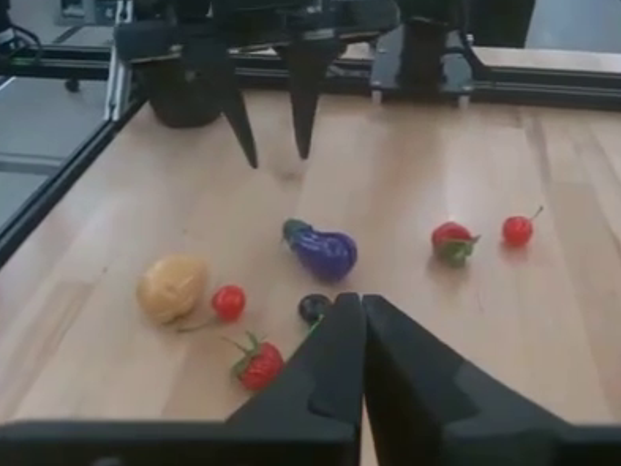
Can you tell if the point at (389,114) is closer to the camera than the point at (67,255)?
No
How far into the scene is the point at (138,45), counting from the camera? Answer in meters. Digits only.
0.308
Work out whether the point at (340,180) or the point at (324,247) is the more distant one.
point at (340,180)
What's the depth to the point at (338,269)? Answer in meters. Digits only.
0.397
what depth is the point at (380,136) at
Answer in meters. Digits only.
0.600
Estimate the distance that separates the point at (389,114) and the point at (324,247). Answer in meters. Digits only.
0.300
